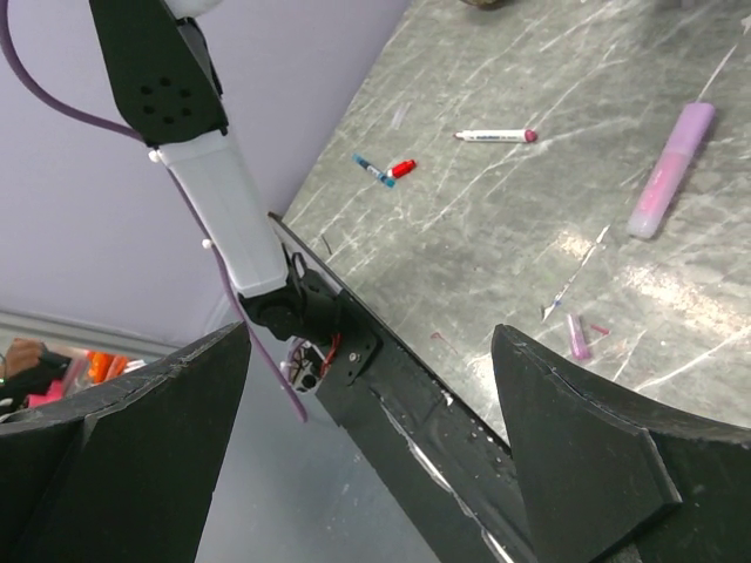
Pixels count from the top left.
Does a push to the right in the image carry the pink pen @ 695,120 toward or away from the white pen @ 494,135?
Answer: away from
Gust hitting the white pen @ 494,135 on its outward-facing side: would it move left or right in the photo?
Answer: left
